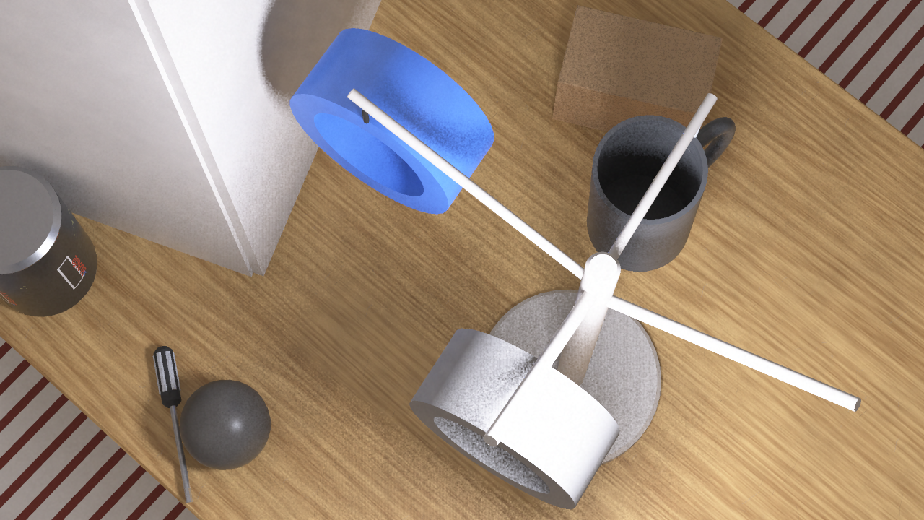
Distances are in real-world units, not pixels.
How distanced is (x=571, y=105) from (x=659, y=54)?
0.07 m

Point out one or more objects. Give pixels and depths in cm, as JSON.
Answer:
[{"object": "screwdriver", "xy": [172, 401], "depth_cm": 103.4}]

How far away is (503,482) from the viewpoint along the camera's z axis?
3.381 feet

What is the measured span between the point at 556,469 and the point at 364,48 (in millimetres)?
252

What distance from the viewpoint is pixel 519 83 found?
3.676 ft

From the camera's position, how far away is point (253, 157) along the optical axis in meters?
0.94

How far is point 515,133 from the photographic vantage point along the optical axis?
110.8 cm

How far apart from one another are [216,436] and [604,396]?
0.865 ft

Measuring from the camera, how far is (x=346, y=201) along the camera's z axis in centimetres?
109.2

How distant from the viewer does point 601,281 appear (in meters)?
0.80

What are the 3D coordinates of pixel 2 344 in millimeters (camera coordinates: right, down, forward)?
(-526, 97, 1730)

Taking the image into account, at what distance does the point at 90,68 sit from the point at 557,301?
1.310 feet

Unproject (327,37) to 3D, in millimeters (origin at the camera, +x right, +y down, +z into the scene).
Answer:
(-91, -150, 1018)

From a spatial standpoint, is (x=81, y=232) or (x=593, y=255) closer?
(x=593, y=255)

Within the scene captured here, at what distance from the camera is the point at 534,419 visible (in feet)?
2.59

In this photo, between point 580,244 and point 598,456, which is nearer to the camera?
point 598,456

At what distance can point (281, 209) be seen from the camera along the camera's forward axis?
1.06m

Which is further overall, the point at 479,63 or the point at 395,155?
the point at 479,63
